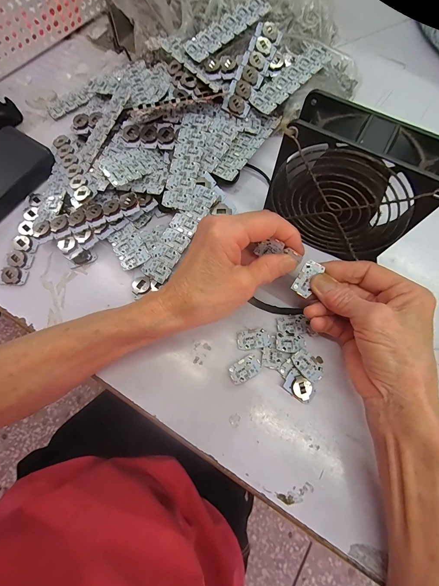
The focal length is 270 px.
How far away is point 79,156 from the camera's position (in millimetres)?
295

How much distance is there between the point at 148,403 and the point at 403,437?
19.1cm

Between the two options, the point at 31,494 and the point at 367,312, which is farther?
the point at 31,494

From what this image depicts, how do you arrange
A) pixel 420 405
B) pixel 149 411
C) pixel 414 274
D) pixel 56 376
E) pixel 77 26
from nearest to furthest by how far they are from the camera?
pixel 420 405 → pixel 56 376 → pixel 149 411 → pixel 414 274 → pixel 77 26

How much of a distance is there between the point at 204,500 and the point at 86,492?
149mm

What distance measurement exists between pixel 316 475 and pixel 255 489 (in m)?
0.05

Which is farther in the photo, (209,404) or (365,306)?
(209,404)

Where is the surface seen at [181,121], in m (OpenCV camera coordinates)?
(-0.041, -0.184, 0.291)

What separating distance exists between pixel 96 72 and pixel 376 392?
524mm

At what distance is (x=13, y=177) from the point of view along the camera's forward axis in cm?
28.9

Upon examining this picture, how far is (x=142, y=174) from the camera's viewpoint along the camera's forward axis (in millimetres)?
280

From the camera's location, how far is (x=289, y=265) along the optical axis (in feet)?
0.71

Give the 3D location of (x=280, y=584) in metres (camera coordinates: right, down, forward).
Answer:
(0.184, 0.883, 0.802)

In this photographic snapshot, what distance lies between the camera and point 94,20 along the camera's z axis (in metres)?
0.43

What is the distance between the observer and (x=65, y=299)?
26.4 cm

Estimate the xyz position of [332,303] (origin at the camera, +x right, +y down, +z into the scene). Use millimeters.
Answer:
(87, 9, 209)

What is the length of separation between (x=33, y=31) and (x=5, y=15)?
0.119ft

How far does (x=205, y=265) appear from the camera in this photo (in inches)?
7.36

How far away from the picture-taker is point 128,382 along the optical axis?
0.24m

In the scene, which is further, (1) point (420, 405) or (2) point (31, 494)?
(2) point (31, 494)

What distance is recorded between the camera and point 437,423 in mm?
165

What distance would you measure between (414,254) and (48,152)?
417mm

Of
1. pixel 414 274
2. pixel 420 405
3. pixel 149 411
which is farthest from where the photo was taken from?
pixel 414 274
